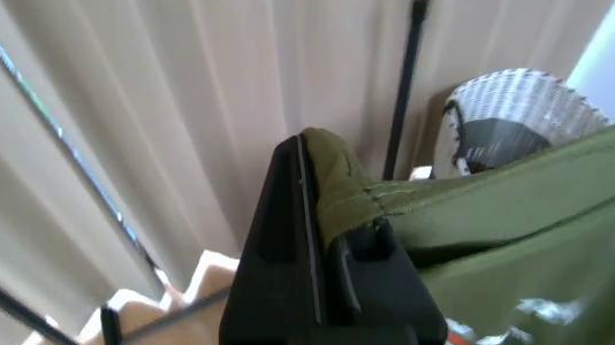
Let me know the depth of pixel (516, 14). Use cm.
93.6 cm.

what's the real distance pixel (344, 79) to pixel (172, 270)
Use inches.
27.0 in.

